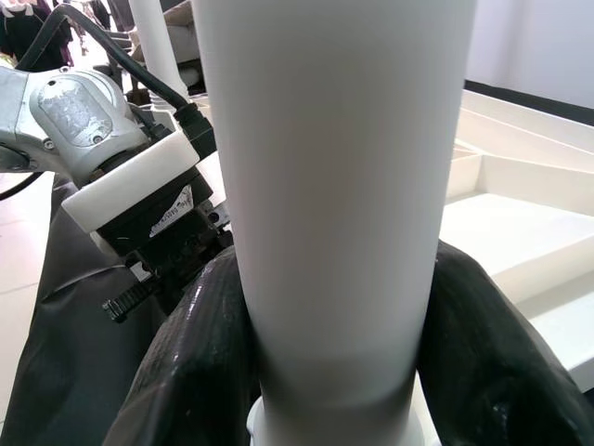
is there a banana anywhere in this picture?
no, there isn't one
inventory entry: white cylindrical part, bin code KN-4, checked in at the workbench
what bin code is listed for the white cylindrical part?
KN-4
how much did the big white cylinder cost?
can't tell from the photo
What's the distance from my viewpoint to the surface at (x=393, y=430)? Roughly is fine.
3 inches
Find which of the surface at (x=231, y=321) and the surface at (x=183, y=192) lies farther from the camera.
the surface at (x=183, y=192)
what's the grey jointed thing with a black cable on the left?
it looks like part of a robot arm.
